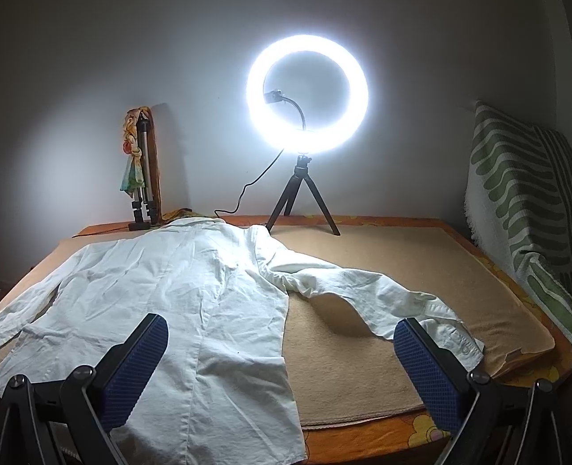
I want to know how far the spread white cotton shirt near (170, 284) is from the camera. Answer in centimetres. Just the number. 45.6
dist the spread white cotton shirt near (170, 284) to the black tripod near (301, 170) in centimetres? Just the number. 40.3
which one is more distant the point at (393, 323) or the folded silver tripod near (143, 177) folded silver tripod near (143, 177)
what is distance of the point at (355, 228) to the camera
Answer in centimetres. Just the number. 72.0
